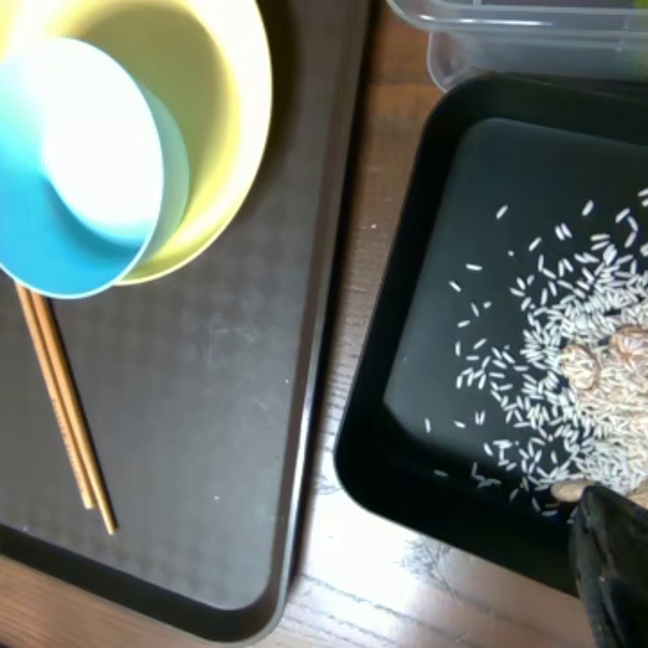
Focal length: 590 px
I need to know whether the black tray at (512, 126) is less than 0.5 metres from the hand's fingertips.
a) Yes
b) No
a
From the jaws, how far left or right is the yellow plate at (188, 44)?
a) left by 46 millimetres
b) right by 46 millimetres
a
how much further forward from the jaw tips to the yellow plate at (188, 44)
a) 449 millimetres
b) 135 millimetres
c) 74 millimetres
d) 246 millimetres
d
